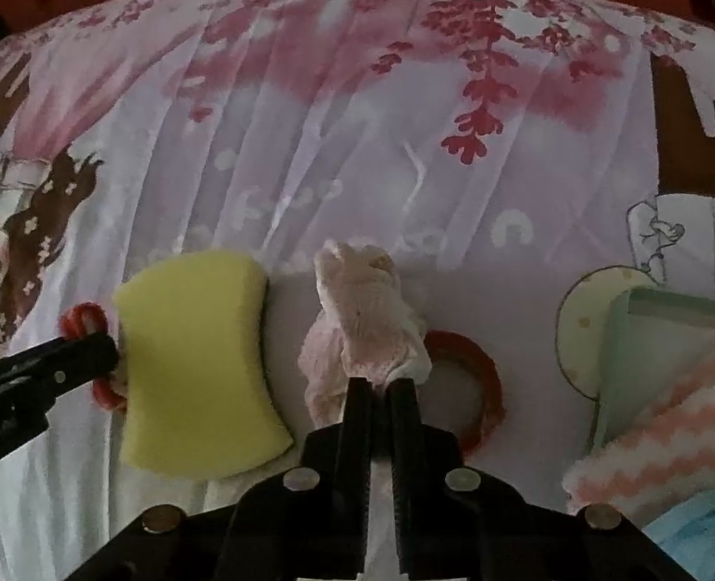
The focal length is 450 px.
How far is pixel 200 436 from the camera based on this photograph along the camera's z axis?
17.0 centimetres

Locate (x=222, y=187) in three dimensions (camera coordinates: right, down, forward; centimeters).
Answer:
(-7.5, -5.7, 24.0)

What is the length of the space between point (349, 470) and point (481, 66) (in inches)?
9.51

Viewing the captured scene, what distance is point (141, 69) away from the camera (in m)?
0.292

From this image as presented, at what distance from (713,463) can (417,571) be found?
0.130 m

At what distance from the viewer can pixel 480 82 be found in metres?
0.235

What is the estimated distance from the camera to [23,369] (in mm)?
140

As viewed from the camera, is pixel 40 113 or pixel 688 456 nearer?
pixel 688 456

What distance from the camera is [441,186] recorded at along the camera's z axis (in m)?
0.219

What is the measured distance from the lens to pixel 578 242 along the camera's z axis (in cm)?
19.8

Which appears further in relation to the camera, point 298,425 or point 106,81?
point 106,81

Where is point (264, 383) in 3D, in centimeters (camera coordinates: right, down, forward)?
(-3.9, 3.9, 18.2)

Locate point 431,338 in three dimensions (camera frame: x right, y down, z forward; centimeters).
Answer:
(3.0, 2.0, 18.2)

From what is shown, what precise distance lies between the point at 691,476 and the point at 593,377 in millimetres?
68

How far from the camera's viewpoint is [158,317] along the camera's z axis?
0.188m

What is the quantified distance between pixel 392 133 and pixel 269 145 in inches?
2.75

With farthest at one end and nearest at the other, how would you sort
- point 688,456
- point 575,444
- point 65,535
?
point 65,535 > point 575,444 > point 688,456

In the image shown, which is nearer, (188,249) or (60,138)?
(188,249)

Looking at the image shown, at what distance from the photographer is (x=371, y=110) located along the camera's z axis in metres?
0.241

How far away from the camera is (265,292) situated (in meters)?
0.216

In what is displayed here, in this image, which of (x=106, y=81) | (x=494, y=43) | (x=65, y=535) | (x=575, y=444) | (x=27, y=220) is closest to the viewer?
(x=575, y=444)

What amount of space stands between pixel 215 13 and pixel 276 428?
0.311 metres
